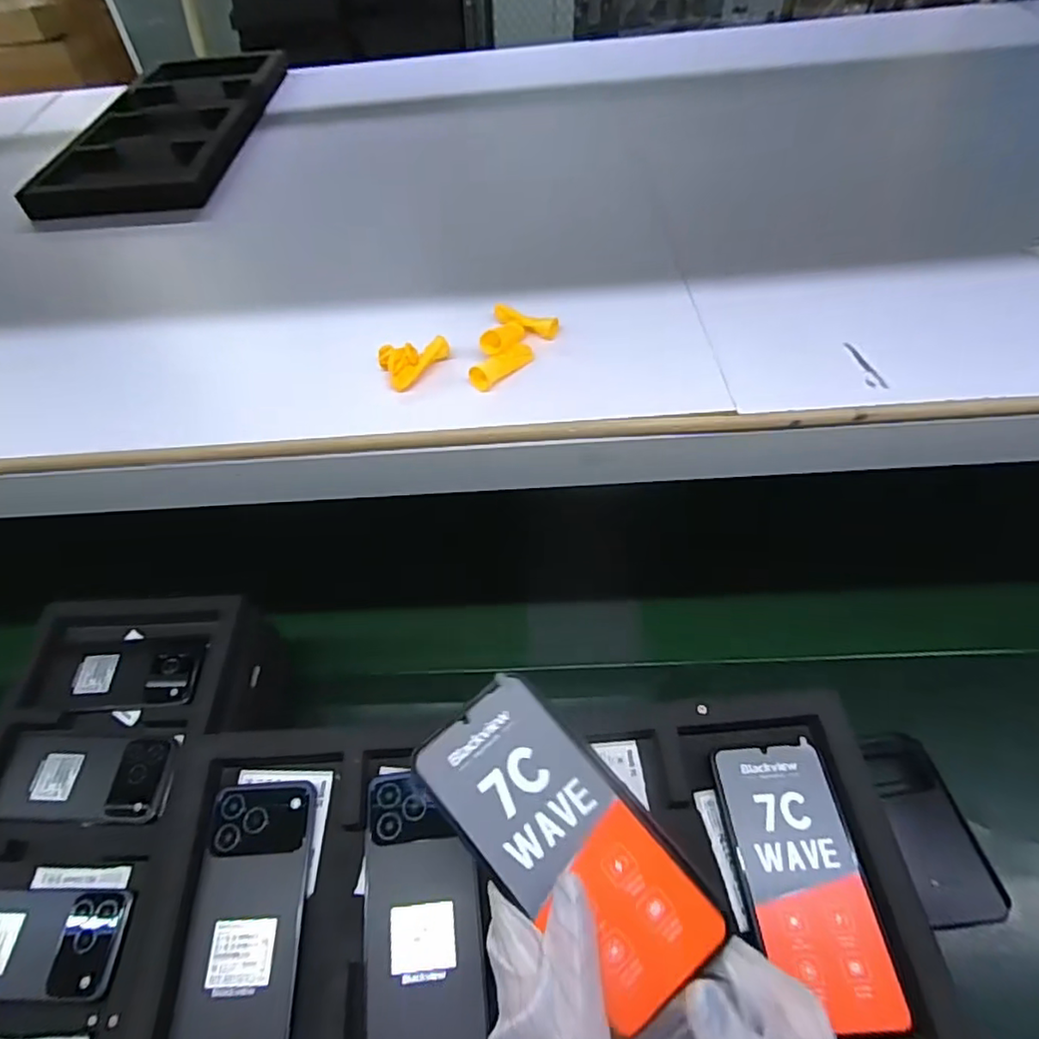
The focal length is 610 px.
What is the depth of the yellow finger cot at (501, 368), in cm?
48.5
